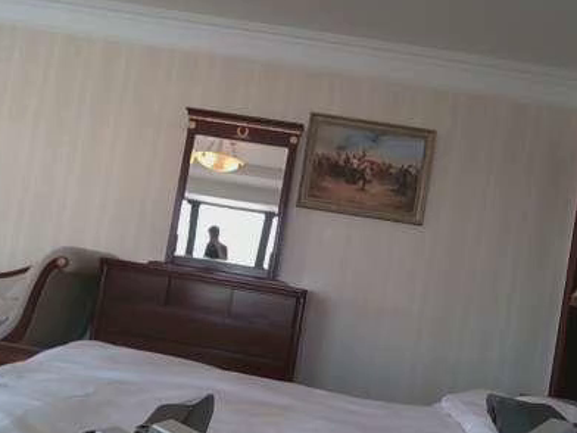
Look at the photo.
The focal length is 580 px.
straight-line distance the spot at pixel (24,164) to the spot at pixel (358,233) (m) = 2.20
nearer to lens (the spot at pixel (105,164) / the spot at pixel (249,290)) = spot at pixel (249,290)
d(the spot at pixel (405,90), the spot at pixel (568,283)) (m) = 1.57
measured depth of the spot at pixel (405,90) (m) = 3.72
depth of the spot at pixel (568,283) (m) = 3.37
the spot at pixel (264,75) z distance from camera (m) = 3.81
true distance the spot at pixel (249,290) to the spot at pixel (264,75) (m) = 1.46
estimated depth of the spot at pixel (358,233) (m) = 3.62
